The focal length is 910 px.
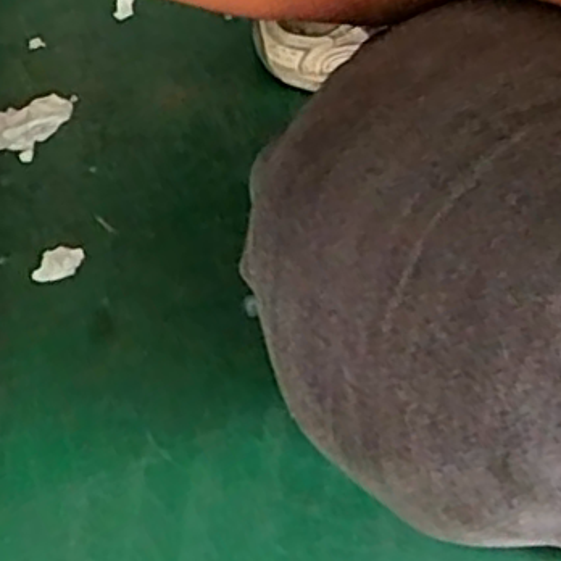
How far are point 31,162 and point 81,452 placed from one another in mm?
221

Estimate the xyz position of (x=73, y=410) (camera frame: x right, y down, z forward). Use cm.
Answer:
(-13.6, 8.4, 59.6)

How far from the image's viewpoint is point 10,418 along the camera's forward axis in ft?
1.929

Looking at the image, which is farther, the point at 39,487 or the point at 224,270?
the point at 224,270

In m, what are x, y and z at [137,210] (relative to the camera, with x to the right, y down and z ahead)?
(-0.104, -0.051, 0.656)

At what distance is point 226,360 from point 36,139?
0.739ft

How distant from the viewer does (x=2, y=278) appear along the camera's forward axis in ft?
2.053

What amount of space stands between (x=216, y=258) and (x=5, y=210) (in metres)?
0.160

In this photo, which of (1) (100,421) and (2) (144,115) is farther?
(2) (144,115)

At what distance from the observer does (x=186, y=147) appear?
26.65 inches

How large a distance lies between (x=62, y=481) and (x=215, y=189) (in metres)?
0.229

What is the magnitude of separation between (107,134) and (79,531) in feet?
0.940

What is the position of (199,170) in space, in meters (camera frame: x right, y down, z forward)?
(-0.061, -0.082, 0.670)

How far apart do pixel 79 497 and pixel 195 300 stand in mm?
149

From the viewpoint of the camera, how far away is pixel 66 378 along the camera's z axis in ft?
1.980

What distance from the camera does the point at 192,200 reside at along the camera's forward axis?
2.167 feet

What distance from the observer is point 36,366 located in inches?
23.80

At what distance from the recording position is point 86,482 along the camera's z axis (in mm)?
581

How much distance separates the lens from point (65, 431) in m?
0.591

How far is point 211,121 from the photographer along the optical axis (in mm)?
685
